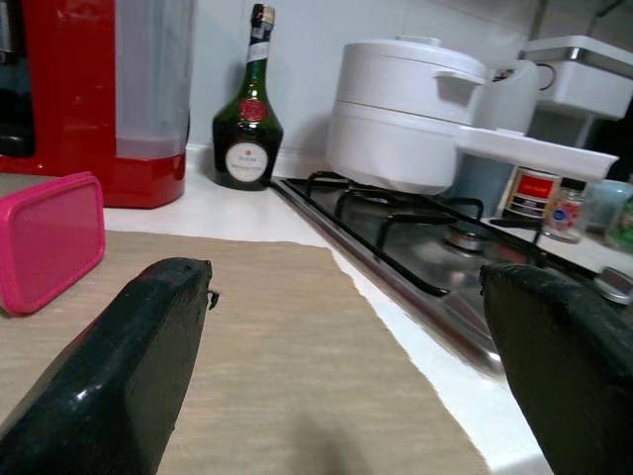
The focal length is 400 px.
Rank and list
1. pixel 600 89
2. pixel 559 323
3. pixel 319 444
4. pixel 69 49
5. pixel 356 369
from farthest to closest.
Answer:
pixel 600 89
pixel 69 49
pixel 356 369
pixel 319 444
pixel 559 323

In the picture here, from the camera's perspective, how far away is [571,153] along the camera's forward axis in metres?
0.445

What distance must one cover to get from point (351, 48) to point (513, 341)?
49.3 centimetres

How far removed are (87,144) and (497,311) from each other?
399 mm

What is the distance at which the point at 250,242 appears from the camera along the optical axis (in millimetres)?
376

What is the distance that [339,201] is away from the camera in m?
0.473

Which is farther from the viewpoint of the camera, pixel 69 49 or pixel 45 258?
pixel 69 49

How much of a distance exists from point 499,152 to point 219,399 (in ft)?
1.455

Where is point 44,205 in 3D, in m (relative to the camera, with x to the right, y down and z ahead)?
(-0.150, -0.015, 0.220)

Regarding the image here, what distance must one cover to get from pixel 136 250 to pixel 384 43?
1.179ft

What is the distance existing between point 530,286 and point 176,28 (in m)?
0.412

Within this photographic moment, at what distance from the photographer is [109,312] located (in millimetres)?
68

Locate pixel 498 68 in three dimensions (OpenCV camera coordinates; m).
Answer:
(0.319, -0.283, 0.688)

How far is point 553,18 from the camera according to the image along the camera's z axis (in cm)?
82.1

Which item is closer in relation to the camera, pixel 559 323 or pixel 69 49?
pixel 559 323

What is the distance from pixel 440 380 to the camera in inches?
9.02

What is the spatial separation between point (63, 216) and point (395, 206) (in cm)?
41.6

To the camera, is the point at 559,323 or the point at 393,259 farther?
the point at 393,259

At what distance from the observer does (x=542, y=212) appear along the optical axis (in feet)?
2.136

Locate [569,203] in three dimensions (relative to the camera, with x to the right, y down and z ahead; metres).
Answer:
(0.403, -0.045, 0.628)

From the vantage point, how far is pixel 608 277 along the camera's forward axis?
0.342m

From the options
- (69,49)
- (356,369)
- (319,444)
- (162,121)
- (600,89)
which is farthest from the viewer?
(600,89)

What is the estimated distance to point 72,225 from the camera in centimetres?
24.7
